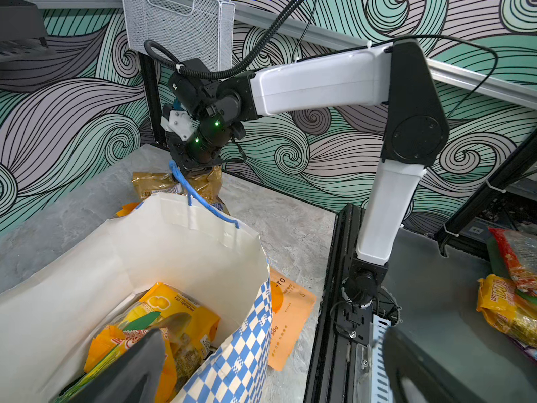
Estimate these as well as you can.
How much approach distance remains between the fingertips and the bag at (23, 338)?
approx. 9.3 centimetres
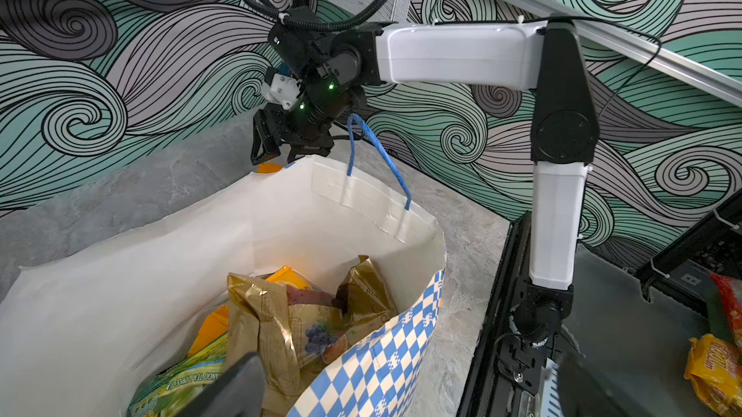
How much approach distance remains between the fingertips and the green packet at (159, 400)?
approx. 12.0 centimetres
